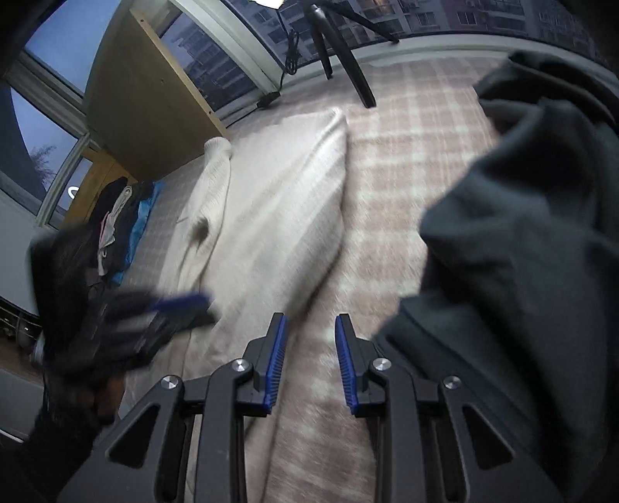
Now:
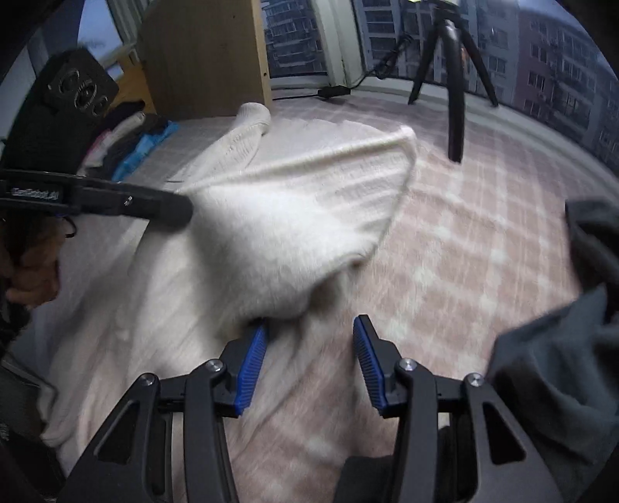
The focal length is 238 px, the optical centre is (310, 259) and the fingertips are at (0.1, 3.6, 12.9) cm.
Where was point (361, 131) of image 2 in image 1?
[298, 121]
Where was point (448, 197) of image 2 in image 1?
[368, 136]
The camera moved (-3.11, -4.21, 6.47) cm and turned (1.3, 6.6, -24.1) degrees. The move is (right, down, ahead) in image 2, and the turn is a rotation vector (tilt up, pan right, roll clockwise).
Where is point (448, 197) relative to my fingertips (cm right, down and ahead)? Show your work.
In image 1: (368, 136)
Lens distortion: too large to triangulate
Estimated depth ~ 16.9 cm
Right of the camera ~ 11.4 cm
Down from the camera ~ -5.1 cm
Offset = (right, down, depth) - fingertips = (11.4, -5.1, 16.9) - (0.1, 3.6, 12.9) = (11.3, -8.7, 4.0) cm
Would the fingertips close on that exact spot? no
